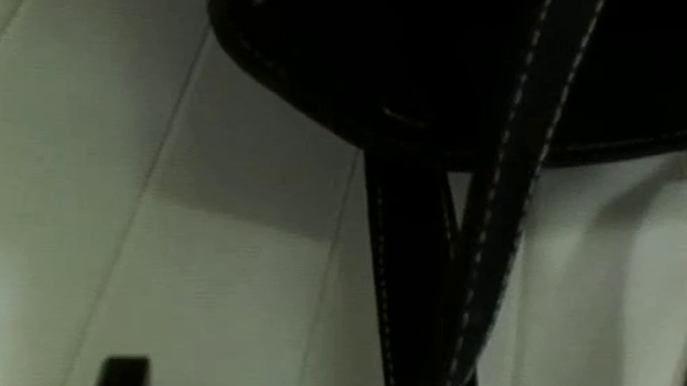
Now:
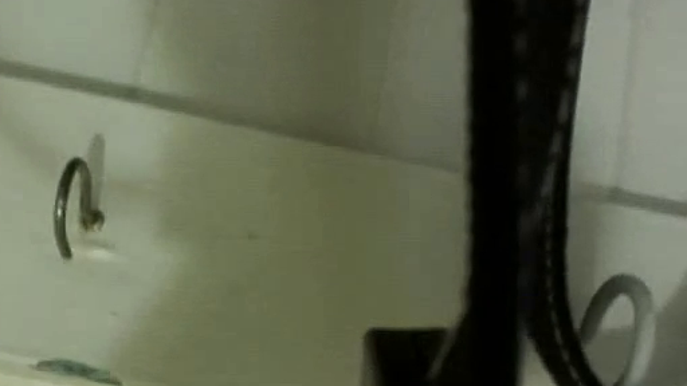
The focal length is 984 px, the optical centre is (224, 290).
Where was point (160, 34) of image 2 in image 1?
out of view
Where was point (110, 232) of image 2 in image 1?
out of view
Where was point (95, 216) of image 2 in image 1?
out of view
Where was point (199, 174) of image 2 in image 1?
out of view
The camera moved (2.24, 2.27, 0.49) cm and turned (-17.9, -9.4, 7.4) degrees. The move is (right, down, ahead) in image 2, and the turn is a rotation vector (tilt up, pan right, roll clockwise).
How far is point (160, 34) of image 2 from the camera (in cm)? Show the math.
Match in image 1: out of view, so can't triangulate
Estimated depth ~ 34.4 cm
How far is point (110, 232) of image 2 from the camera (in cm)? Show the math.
Match in image 1: out of view, so can't triangulate
Estimated depth ~ 30.5 cm
